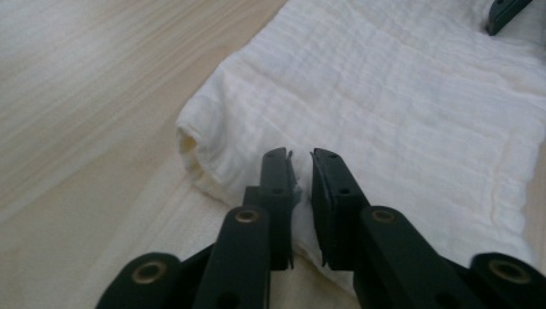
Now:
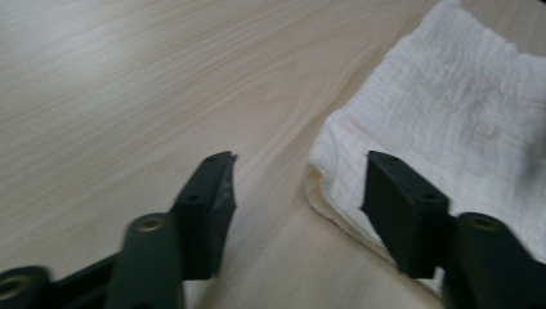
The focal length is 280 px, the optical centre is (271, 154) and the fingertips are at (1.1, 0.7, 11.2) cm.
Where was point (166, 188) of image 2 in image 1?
[109, 193]
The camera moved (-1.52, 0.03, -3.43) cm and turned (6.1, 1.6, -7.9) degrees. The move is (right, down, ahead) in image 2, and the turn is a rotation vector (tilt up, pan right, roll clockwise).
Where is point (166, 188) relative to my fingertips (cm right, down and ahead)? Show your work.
In image 1: (109, 193)
Lens distortion: small
Without the rotation = (109, 193) rotated by (-6.1, -1.6, 7.9) degrees = (90, 201)
Shift in x = 90 − 166 = -76 px
Pixels from centre = 90 − 271 = -181 px
Depth = (focal length × move right − pixels from centre × move ahead) ÷ shift = (280 × (-1.52) − (-181) × (-3.43)) ÷ (-76) = (-425.6 − 620.83) ÷ (-76) = -1046.43 ÷ (-76) = 13.8 cm
Right of the camera = (x − centre x) × depth ÷ focal length = (166 − 271) × 13.8 ÷ 280 = -5.2 cm
Down from the camera = (y − centre y) × depth ÷ focal length = (188 − 154) × 13.8 ÷ 280 = 1.7 cm
From the fingertips = (right, down, depth) − fingertips = (-5.2, 1.7, 13.8) − (1.1, 0.7, 11.2) = (-6.3, 1.0, 2.6) cm
Is that point where the fingertips would close? no
